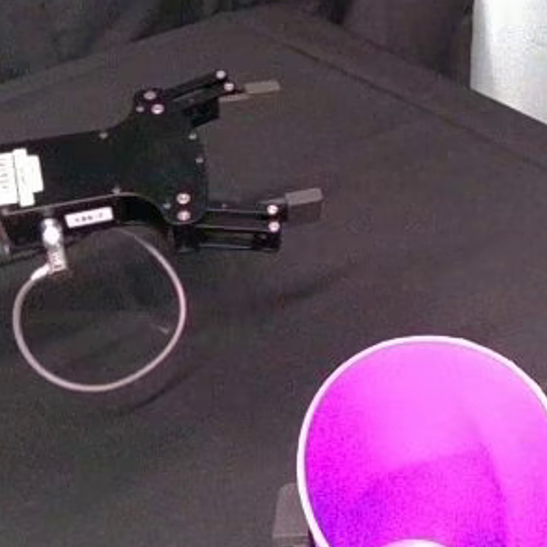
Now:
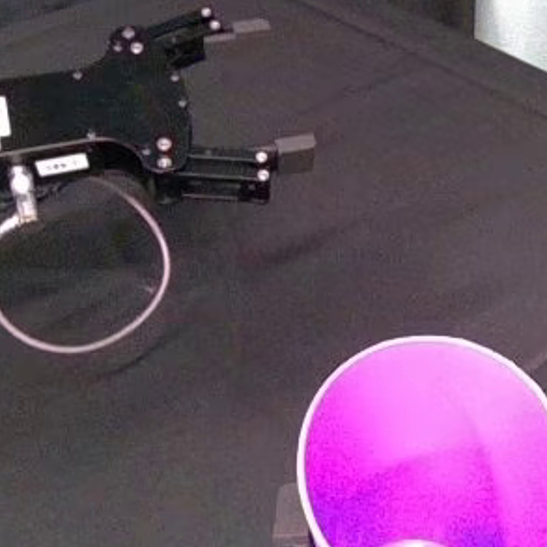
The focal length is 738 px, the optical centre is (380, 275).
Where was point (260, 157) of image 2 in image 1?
[271, 210]
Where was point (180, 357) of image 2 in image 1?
[193, 394]
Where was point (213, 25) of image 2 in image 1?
[227, 86]
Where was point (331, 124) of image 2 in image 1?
[335, 172]
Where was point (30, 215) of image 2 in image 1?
[61, 264]
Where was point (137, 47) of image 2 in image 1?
[157, 108]
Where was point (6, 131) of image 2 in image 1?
[39, 187]
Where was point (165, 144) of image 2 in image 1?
[184, 198]
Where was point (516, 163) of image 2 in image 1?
[509, 208]
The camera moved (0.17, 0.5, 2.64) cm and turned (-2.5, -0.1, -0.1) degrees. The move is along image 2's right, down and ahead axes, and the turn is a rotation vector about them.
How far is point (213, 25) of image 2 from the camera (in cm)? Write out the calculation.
In image 1: (227, 86)
Lens distortion: small
Corrected for the turn = (227, 86) rotated by (2.5, 0.1, 0.1) degrees = (227, 51)
Parallax in y = 51 - 25 = 26 px
Pixels from centre = 51 - 275 = -224 px
Depth = (focal length * move down - pixels from centre * move ahead) / parallax = (738 * 0.5 - (-224) * 2.64) / 26 = (369 - (-591.36)) / 26 = 960.36 / 26 = 36.9 cm
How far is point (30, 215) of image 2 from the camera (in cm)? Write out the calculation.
In image 1: (61, 264)
Lens distortion: small
Corrected for the turn = (61, 264) rotated by (2.5, 0.1, 0.1) degrees = (62, 231)
Parallax in x = 62 - 30 = 32 px
Pixels from centre = 62 - 380 = -318 px
Depth = (focal length * move right - pixels from centre * move ahead) / parallax = (738 * 0.17 - (-318) * 2.64) / 32 = (125.46 - (-839.52)) / 32 = 964.98 / 32 = 30.2 cm
